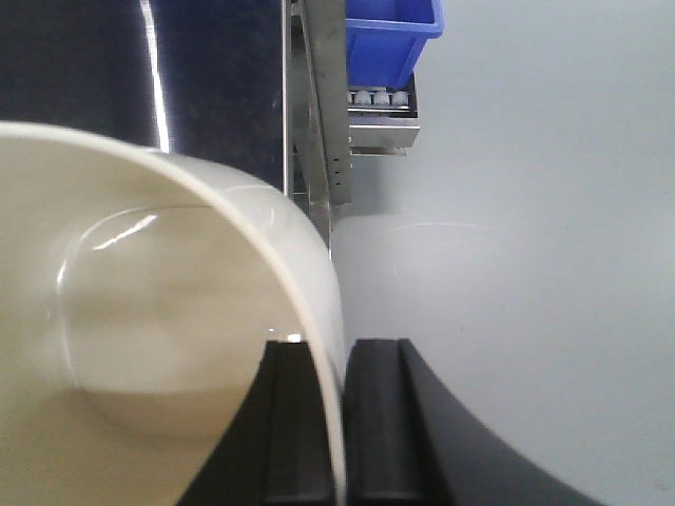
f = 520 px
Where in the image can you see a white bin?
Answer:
(158, 316)
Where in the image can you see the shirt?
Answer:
I can't tell, because I don't see any shirt.
